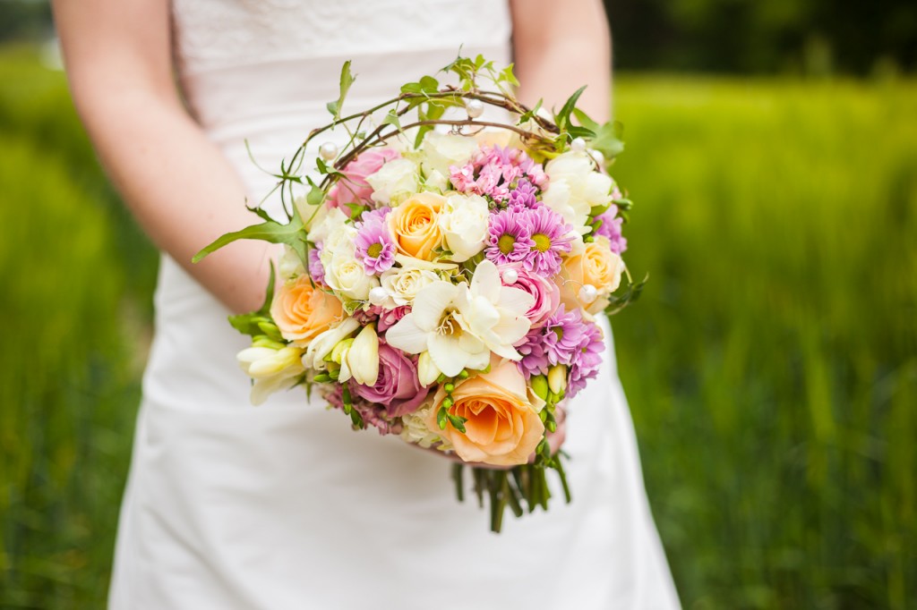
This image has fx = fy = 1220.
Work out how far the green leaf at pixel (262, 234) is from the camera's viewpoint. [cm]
roughly 75.4 cm

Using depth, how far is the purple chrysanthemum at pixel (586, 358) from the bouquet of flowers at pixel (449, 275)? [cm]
roughly 10.1 cm

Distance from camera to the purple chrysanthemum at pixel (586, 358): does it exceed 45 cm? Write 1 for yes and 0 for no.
1

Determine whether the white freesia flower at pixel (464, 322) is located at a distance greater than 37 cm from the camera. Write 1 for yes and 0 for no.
1

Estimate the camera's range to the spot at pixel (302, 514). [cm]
roughly 89.6 cm

